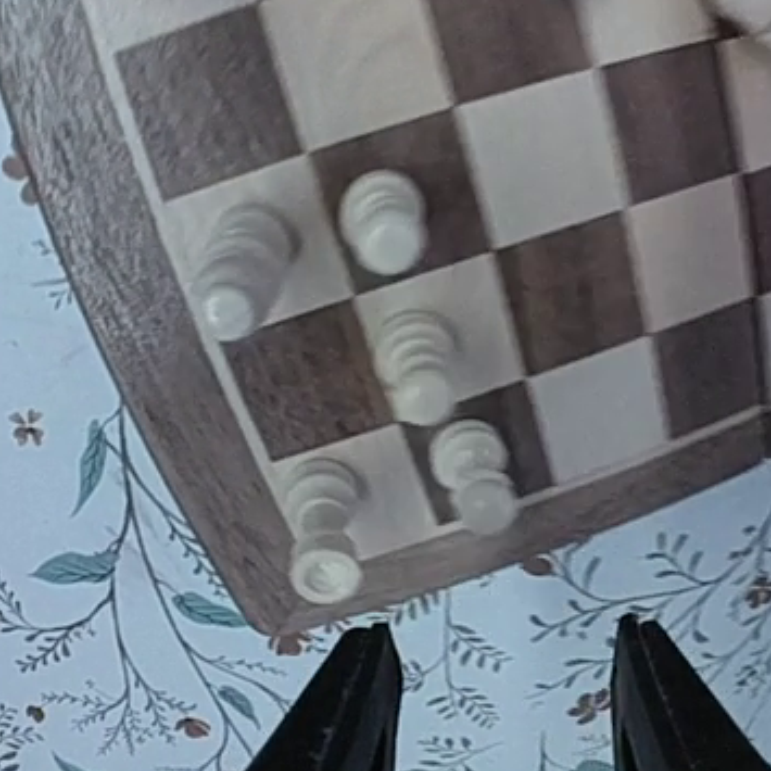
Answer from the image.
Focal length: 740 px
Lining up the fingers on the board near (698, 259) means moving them 2 in right and 1 in up.
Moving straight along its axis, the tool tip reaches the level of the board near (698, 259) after 3 in.
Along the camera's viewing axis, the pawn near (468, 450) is 6 in out.
